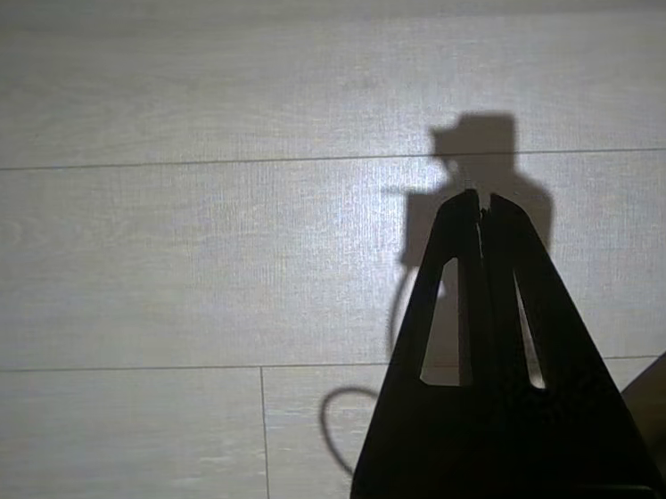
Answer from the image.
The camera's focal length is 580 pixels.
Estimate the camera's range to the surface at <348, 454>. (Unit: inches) 22.7
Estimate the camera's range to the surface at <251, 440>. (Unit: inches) 23.3
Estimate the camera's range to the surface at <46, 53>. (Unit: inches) 23.4
